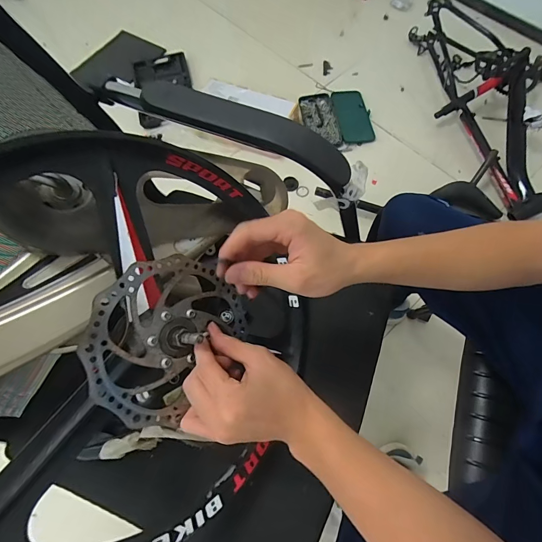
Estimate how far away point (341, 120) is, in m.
1.23
